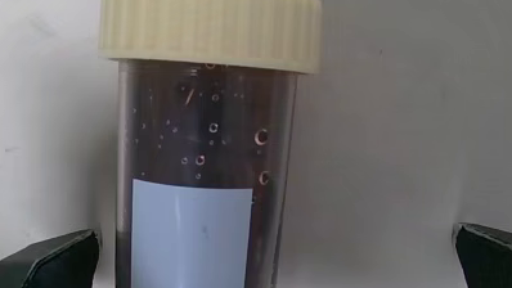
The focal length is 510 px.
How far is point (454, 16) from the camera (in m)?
0.089
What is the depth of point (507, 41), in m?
0.090
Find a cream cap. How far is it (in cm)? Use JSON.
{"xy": [161, 14], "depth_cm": 6.9}
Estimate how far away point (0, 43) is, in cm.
9.4
